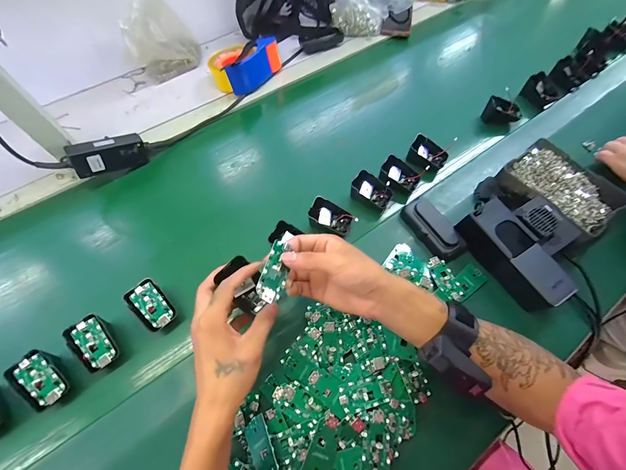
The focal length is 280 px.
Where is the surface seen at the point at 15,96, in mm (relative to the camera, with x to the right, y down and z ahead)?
(-427, -199, 405)

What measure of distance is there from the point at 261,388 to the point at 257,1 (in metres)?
0.878

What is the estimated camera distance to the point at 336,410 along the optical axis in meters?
0.330

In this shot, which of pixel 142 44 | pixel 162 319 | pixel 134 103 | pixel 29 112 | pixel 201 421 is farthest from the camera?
pixel 134 103

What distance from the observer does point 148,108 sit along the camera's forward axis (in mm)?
641

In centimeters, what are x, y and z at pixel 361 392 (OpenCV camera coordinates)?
(5.8, 18.9, 33.8)

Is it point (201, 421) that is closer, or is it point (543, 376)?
point (201, 421)

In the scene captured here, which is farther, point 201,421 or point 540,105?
point 540,105

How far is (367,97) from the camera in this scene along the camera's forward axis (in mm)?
859

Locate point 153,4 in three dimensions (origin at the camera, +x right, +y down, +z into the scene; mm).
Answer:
(-334, -481, 589)

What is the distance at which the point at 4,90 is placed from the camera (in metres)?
0.394

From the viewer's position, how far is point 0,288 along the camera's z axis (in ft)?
1.430

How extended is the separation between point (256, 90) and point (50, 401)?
0.637 m

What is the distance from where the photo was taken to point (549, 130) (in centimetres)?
54.2

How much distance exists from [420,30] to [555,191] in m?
0.619

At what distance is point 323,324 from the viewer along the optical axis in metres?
0.372

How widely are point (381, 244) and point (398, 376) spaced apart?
8.40 inches

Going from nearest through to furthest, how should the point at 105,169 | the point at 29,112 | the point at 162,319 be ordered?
the point at 162,319 < the point at 29,112 < the point at 105,169

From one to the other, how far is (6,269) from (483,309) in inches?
29.05

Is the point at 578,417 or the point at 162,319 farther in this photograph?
the point at 162,319

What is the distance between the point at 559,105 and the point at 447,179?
0.327 meters

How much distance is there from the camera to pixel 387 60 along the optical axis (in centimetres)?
79.0

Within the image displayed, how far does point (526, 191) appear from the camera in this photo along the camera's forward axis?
447mm
